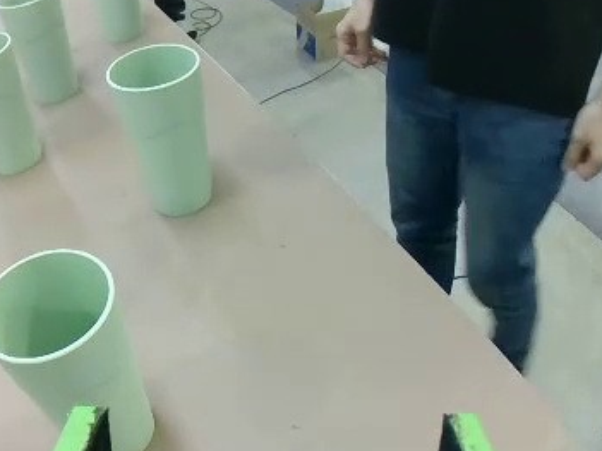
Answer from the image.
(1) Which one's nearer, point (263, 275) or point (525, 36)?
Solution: point (263, 275)
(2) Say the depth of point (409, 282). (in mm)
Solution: 565 millimetres
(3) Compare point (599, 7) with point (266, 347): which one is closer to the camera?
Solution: point (266, 347)
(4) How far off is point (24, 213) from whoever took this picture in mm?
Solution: 656 millimetres
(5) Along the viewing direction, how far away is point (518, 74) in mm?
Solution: 748 millimetres
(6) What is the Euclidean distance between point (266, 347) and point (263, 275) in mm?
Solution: 83 millimetres
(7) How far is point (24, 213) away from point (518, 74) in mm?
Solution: 628 millimetres
